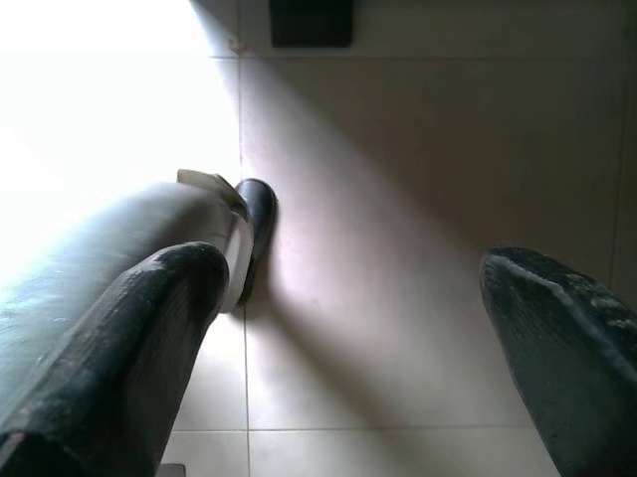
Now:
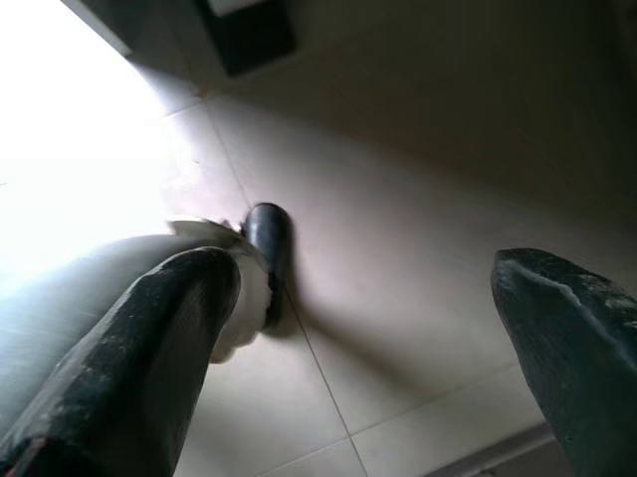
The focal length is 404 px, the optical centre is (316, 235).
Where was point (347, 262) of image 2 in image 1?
[313, 268]
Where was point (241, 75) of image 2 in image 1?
[285, 49]
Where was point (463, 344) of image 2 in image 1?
[389, 385]
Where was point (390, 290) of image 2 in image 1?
[343, 309]
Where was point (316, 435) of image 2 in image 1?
[218, 417]
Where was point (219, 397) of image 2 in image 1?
hidden
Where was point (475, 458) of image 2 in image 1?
out of view
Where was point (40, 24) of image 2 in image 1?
out of view
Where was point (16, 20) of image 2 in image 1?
out of view
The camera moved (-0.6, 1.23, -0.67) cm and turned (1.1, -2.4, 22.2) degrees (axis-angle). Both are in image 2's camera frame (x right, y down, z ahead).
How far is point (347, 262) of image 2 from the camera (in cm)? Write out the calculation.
Same point in image 1: (313, 268)
Lens distortion: small
With the camera's turn undone = (313, 268) rotated by (-1.1, 2.4, -22.2) degrees = (344, 271)
Parallax in y = 271 - 262 = 9 px, too small to triangulate
Estimated depth ≈ 62.9 cm
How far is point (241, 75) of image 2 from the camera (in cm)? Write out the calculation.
Same point in image 1: (285, 49)
Lens distortion: small
With the camera's turn undone = (285, 49) rotated by (-1.1, 2.4, -22.2) degrees = (236, 81)
Parallax in y = 81 - 75 = 6 px, too small to triangulate
Estimated depth ≈ 59.2 cm
